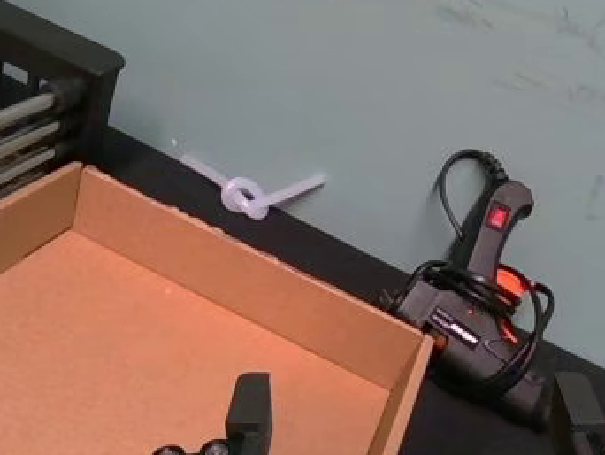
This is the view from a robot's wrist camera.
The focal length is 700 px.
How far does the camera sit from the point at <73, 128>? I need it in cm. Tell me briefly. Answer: The z-distance from the camera to the point at <73, 128> is 35.9 cm.
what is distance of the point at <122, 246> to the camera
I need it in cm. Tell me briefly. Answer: In camera coordinates, the point at <122, 246> has a depth of 37.5 cm.
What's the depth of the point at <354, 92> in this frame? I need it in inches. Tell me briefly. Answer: The point at <354, 92> appears at a camera distance of 16.0 in.
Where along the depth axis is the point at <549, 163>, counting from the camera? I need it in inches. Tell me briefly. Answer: The camera sees the point at <549, 163> at a depth of 14.8 in.
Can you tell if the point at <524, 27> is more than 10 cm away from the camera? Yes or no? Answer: Yes
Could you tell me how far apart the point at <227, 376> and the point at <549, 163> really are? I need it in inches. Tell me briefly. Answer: Measured point to point, the point at <227, 376> and the point at <549, 163> are 8.1 in apart.
